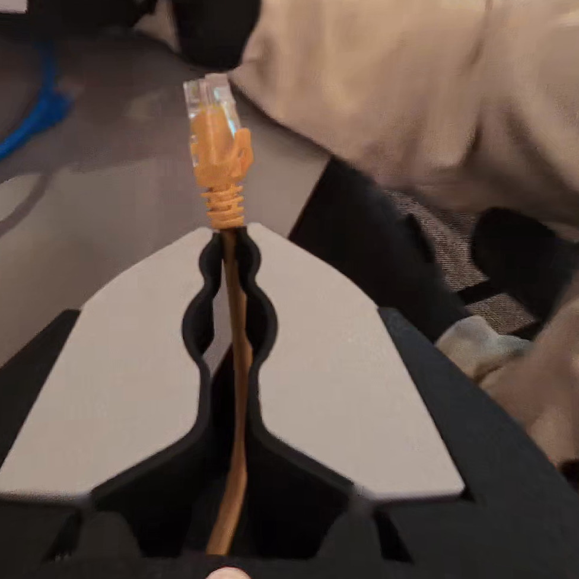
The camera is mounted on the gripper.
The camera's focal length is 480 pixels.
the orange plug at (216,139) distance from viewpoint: 12 centimeters
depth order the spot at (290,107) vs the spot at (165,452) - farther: the spot at (290,107)
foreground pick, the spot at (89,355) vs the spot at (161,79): the spot at (89,355)
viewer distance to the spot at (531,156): 37 centimeters
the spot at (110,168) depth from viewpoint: 27 centimeters
